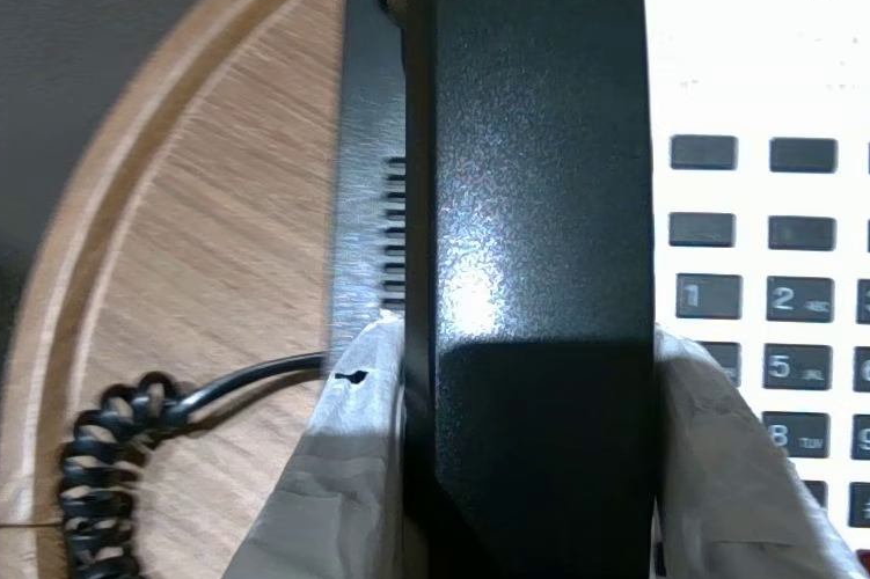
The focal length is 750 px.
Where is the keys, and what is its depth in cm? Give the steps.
Pixel: (801, 301)
Opposite edges: (766, 298), (832, 301)
Size in the image = √((832 − 766)² + (301 − 298)²) = 66 px
Real size ≈ 1.5 cm
Depth = focal length × real size ÷ size in the image = 750 × 1.5 ÷ 66 = 17.0 cm
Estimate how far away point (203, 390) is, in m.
0.20
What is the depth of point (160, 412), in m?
0.20
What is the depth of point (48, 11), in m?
0.38
